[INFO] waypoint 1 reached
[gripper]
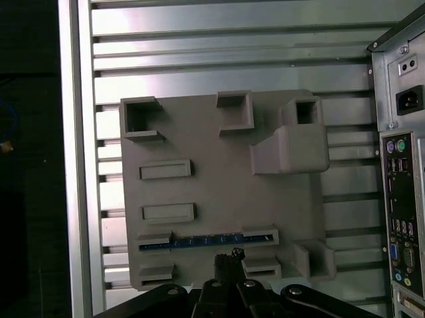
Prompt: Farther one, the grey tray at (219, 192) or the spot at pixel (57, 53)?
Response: I think the spot at pixel (57, 53).

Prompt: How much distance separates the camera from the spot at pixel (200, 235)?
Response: It's 28.5 centimetres away.

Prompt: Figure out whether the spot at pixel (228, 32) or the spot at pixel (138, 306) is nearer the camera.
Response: The spot at pixel (138, 306) is closer.

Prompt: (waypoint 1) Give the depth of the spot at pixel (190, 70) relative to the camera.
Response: It's roughly 29.7 centimetres from the lens.

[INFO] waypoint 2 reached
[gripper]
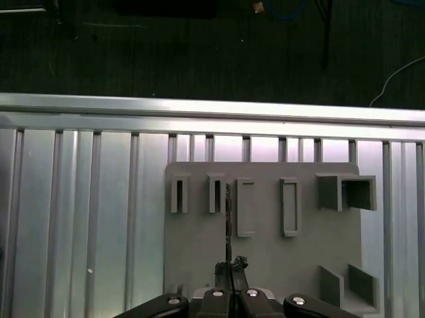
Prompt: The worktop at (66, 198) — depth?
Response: Roughly 26.8 centimetres from the viewpoint.

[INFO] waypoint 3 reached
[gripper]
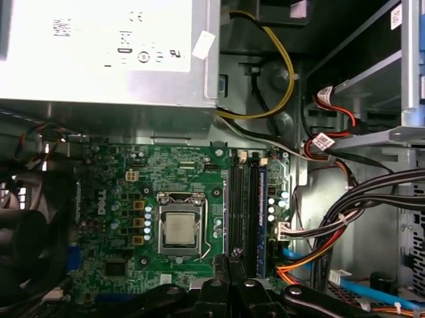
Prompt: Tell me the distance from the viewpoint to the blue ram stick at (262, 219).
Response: The blue ram stick at (262, 219) sits about 26.4 centimetres away.

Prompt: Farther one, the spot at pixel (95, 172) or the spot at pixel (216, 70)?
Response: The spot at pixel (95, 172) is further away.

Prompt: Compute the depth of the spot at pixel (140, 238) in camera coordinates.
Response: 27.2 centimetres from the camera.

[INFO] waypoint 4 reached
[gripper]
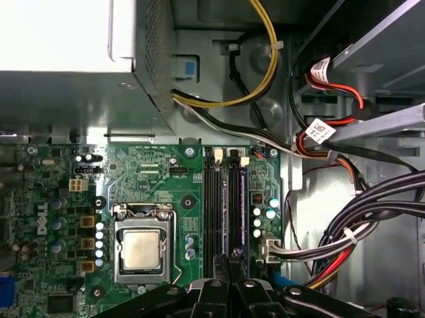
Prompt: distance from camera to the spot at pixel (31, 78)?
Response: Depth: 9.0 centimetres.

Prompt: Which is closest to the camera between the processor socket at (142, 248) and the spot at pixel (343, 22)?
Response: I'd say the spot at pixel (343, 22).

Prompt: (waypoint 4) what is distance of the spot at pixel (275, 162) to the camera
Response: 23.0 centimetres, roughly.

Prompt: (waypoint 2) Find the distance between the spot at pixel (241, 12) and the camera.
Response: It's 109.9 centimetres away.

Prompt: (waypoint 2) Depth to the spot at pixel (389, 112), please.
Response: Estimated at 29.0 centimetres.

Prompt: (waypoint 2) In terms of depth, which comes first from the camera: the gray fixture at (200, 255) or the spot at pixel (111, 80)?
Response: It looks like the gray fixture at (200, 255) is nearer.

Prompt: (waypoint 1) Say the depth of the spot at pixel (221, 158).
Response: Around 28.7 centimetres.

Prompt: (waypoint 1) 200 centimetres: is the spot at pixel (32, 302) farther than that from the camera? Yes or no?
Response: no

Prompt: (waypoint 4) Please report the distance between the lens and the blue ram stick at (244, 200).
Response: Around 21.2 centimetres.

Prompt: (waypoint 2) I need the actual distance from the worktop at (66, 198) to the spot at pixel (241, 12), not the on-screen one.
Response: Roughly 110.1 centimetres.

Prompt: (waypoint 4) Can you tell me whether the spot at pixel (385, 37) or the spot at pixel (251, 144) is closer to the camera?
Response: The spot at pixel (385, 37) is nearer.

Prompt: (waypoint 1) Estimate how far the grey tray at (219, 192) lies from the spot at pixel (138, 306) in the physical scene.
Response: approx 20.1 centimetres

